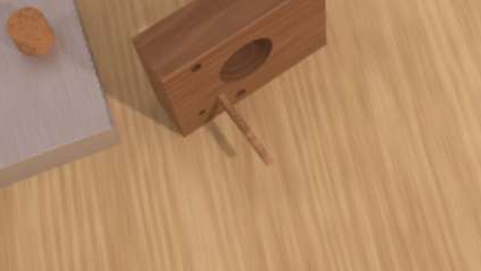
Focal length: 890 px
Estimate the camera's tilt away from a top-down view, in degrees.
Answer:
23 deg.
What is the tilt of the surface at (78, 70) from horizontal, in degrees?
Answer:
0 deg.
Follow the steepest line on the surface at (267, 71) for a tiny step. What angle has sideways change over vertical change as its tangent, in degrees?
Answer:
0 deg.
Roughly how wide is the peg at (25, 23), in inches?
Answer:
1 inch.
